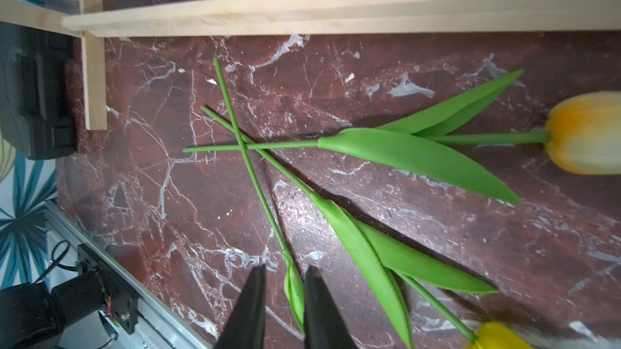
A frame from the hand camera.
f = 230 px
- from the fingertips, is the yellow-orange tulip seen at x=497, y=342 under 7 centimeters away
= No
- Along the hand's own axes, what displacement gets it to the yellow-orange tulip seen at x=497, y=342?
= 11.5 centimeters to the right, then 5.6 centimeters down, then 0.6 centimeters forward
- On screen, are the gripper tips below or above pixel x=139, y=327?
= Above
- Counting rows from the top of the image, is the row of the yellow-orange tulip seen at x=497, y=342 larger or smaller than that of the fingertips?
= Larger
